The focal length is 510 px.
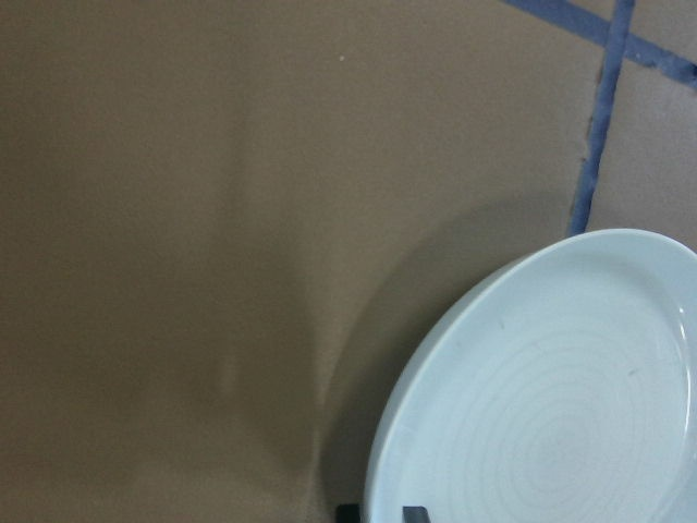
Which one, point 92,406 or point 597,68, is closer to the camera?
point 92,406

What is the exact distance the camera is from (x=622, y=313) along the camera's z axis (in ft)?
0.679

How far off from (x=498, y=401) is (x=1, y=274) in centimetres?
16.2

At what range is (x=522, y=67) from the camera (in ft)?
0.585

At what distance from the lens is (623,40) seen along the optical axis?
0.640ft

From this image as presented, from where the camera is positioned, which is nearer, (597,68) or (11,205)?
(11,205)

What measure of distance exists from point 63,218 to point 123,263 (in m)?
0.018

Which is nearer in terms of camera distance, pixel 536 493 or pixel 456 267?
pixel 456 267

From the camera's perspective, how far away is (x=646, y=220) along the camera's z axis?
0.698 ft

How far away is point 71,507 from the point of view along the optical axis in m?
0.138

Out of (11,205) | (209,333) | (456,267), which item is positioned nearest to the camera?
(11,205)

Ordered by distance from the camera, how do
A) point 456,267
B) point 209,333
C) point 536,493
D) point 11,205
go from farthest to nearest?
point 536,493
point 456,267
point 209,333
point 11,205

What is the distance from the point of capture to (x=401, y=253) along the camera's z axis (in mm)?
169

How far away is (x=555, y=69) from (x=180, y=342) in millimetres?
160

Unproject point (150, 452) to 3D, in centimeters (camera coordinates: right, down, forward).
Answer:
(-5.7, 5.4, 14.5)

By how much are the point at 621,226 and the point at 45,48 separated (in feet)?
0.679

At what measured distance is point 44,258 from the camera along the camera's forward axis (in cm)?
12.8

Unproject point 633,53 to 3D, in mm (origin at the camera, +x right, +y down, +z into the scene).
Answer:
(111, -83, 198)

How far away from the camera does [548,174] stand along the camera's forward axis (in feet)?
0.620

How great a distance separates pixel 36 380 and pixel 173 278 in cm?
4.3

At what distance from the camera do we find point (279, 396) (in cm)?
15.8

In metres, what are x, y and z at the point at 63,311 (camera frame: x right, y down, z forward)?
(-0.074, 0.012, 0.132)

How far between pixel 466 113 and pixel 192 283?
105mm
